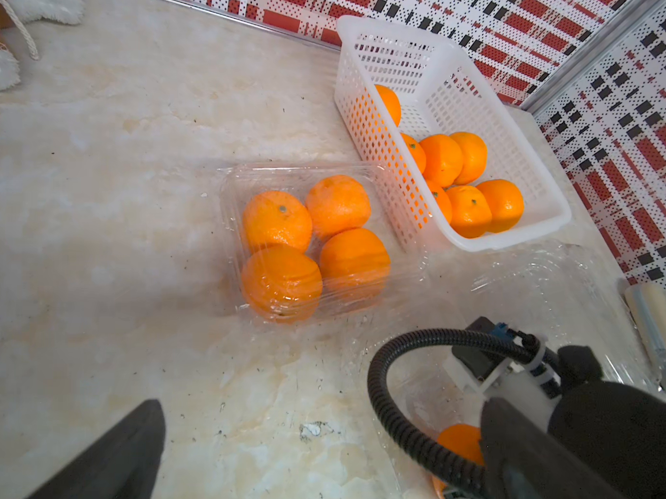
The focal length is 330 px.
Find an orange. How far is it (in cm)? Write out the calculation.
Location: (337, 204)
Endpoints: (327, 178), (347, 229)
Apparent size = √((347 - 327)² + (229 - 178)²) = 55 px
Physical size ≈ 5.5 cm
Depth = focal length × physical size / apparent size = 330 × 5.5 / 55 = 33.0 cm
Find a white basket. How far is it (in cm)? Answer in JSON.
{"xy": [405, 58], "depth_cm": 54.4}
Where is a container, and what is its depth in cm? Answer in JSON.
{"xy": [253, 178], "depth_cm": 39.5}
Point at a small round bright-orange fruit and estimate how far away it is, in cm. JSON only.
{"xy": [353, 254], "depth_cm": 33.3}
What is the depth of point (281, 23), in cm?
60.0
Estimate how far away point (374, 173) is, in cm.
45.1
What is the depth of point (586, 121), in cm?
75.0
